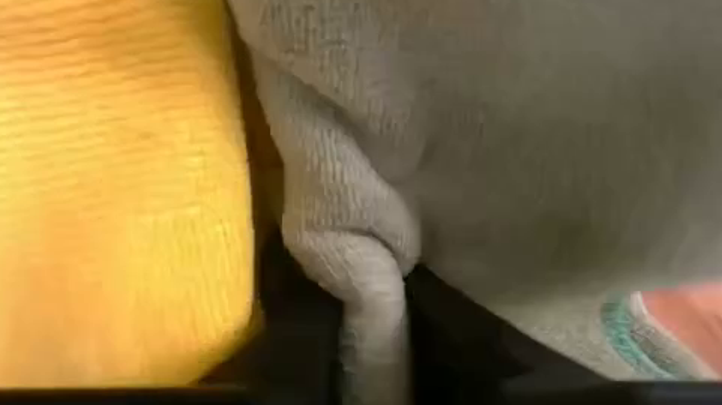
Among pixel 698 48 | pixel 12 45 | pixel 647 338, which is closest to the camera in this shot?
pixel 12 45

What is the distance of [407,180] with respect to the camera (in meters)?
0.101

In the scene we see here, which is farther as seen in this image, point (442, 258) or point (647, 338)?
point (647, 338)

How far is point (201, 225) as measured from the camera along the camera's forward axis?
0.080 m

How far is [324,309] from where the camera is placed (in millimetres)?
80

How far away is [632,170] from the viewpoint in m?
0.112

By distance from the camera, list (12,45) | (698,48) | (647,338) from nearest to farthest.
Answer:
(12,45)
(698,48)
(647,338)

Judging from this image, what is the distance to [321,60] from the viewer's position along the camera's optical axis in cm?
8.8

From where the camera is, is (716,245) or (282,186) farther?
(716,245)

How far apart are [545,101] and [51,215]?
0.095 meters

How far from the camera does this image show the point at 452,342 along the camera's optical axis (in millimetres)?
71

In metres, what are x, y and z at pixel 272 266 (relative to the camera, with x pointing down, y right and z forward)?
(0.012, -0.017, 0.091)

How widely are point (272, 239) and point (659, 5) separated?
8.7 centimetres

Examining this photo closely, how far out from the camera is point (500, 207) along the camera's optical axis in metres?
0.109

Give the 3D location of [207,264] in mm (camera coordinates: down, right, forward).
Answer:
(10, -25, 79)

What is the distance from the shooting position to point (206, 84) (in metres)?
0.085

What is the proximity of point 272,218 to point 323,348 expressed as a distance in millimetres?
34

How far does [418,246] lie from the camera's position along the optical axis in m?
0.104

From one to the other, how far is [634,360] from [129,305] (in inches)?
5.24

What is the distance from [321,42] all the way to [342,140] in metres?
0.018

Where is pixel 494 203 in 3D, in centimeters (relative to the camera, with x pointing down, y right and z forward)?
(0.0, 2.9, 10.9)
